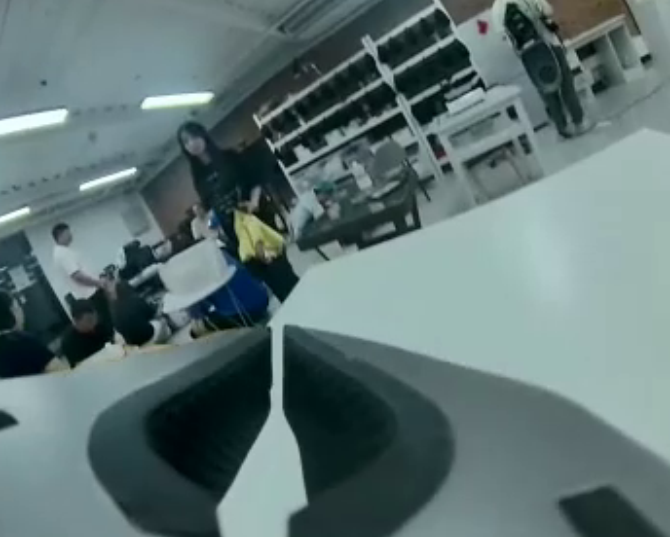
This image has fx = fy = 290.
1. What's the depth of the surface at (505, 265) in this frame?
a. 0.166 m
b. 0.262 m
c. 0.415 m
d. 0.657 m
c
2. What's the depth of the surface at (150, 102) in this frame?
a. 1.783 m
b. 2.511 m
b
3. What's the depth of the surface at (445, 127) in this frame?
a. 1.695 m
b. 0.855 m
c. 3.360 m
a
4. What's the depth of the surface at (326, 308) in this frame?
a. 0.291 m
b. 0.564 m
b
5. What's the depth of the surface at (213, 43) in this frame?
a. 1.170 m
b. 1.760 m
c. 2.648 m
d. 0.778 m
c
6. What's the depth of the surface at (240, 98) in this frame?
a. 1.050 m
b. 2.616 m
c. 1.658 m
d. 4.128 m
d
